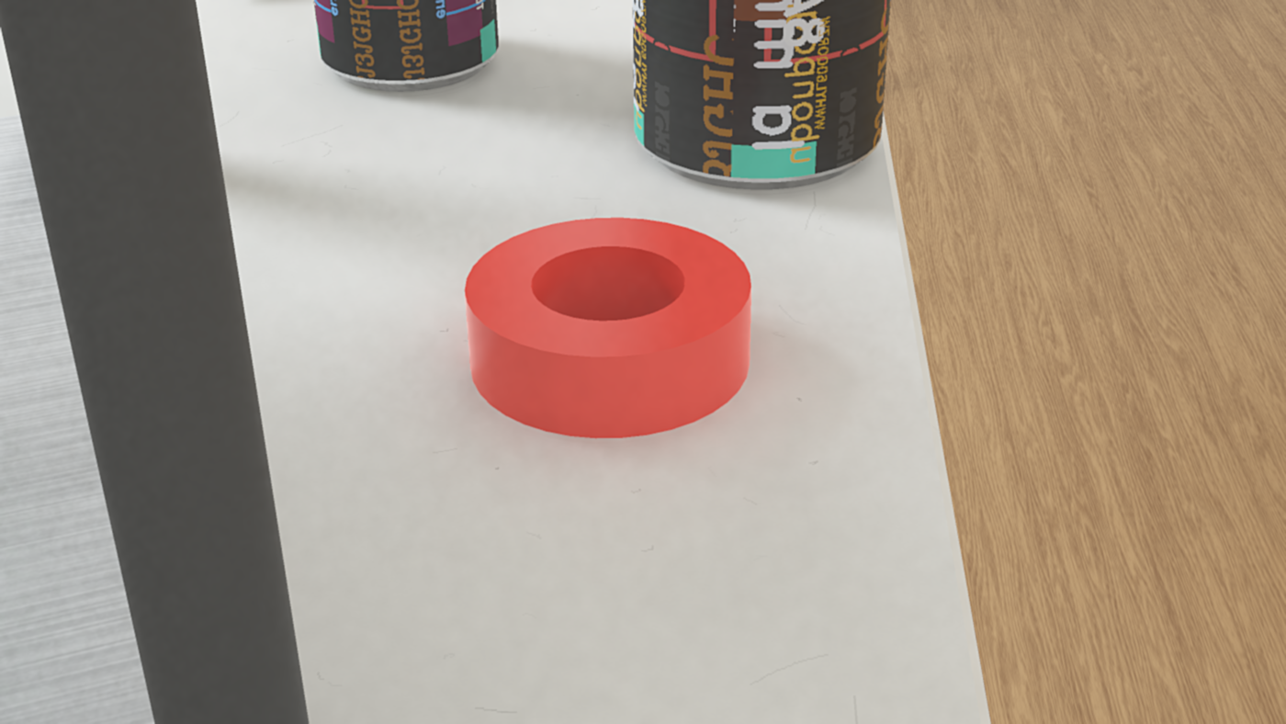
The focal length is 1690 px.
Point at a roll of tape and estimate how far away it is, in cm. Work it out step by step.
Location: (609, 358)
Endpoints: (468, 328), (750, 328)
Size in the image = 750 − 468 = 282 px
Physical size ≈ 5.7 cm
Depth = focal length × physical size / size in the image = 1690 × 5.7 / 282 = 34.2 cm
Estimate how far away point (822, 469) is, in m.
0.325
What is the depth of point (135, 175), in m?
0.180
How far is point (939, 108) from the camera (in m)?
2.359
